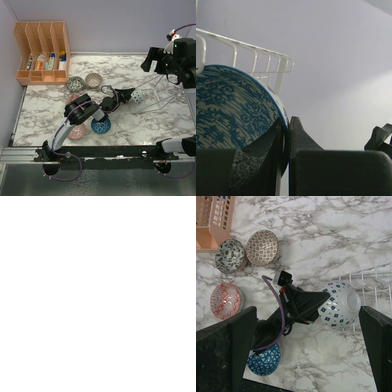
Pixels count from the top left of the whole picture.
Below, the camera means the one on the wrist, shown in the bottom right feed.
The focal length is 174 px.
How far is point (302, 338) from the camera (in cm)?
53.1
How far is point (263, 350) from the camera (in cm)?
43.7
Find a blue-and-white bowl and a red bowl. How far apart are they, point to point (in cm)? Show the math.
Blue-and-white bowl: at (340, 304), depth ≈ 37.1 cm
Red bowl: at (226, 300), depth ≈ 59.6 cm
Difference in the image plane ≈ 36.4 cm
Depth difference = 59.6 − 37.1 = 22.5 cm
Distance = √(difference in the image plane² + depth difference²) = √(36.4² + 22.5²) = 42.8 cm
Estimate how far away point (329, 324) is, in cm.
38.7
